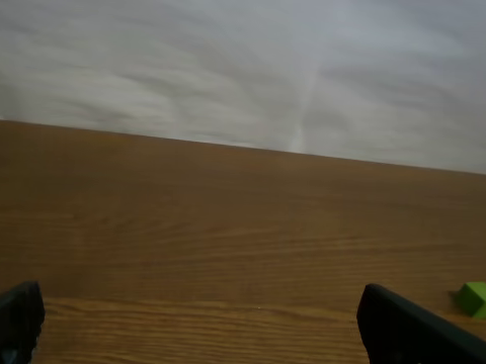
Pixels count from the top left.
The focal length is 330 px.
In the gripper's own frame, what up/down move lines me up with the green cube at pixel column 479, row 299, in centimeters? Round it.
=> Down 19 centimeters
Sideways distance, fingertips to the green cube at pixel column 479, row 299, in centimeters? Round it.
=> Right 29 centimeters
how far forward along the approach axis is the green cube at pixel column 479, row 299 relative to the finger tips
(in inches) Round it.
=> 8 inches
